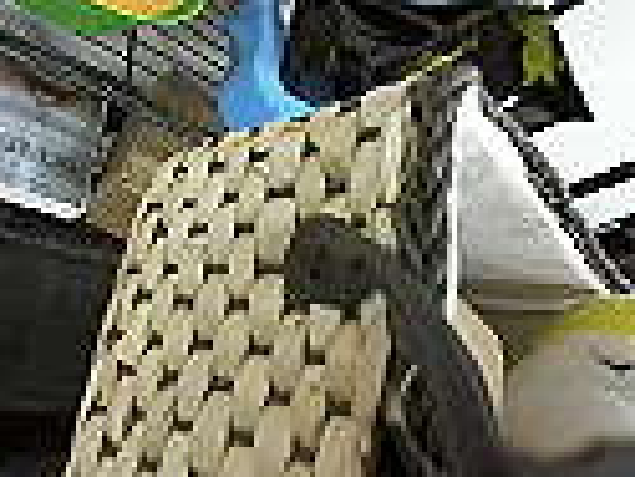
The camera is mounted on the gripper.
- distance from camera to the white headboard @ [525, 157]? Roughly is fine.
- I don't see any white headboard in this image.
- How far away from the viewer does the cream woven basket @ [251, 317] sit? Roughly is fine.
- Around 16cm.
